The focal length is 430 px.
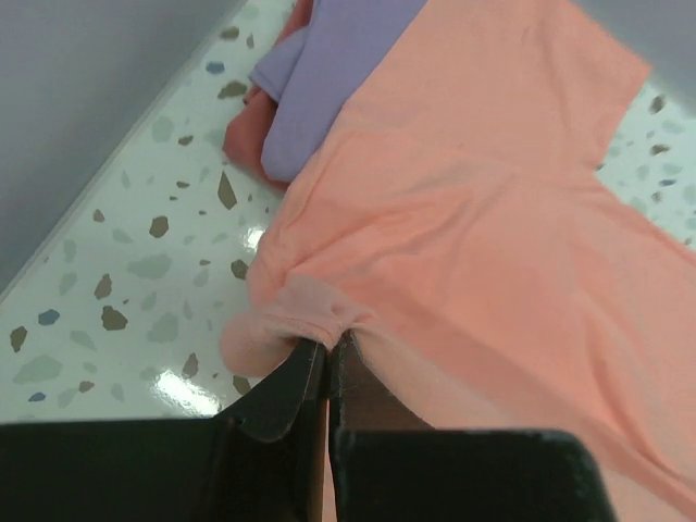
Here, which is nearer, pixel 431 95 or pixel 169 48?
pixel 431 95

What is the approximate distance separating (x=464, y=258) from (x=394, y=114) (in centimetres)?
12.3

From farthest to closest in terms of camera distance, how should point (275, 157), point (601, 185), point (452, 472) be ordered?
1. point (601, 185)
2. point (275, 157)
3. point (452, 472)

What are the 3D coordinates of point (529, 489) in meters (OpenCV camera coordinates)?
(0.012, 0.016, 0.030)

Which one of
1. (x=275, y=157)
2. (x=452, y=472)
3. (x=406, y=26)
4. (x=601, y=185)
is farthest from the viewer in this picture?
(x=601, y=185)

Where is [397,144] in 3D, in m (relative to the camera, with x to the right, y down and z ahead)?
(0.032, -0.091, 0.322)

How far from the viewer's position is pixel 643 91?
0.42m

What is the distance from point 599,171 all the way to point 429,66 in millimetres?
200

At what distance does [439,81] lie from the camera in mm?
332

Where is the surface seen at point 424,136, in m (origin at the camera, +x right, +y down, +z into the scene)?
(0.054, -0.099, 0.327)

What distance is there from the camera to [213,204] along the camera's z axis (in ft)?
1.16

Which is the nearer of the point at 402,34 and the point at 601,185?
the point at 402,34

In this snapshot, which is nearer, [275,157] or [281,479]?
[281,479]

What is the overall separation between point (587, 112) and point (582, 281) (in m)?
0.14

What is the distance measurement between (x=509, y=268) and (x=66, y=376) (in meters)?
0.36

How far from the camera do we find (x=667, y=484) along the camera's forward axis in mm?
339

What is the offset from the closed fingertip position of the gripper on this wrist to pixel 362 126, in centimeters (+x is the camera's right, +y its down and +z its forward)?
(1.4, -12.8, 17.0)

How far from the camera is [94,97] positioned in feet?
1.06

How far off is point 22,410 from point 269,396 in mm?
343

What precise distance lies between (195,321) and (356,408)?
0.29 metres

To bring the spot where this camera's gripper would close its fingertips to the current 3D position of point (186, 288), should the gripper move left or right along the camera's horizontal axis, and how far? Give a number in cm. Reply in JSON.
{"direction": "left", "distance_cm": 12.9}

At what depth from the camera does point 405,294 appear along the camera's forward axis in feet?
1.03

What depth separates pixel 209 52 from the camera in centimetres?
36.8

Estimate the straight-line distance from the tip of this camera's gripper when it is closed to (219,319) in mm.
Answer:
222

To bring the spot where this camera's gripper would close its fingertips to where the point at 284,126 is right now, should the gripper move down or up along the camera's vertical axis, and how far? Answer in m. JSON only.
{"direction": "up", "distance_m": 0.124}

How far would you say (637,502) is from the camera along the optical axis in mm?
334

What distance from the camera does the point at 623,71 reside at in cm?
34.0
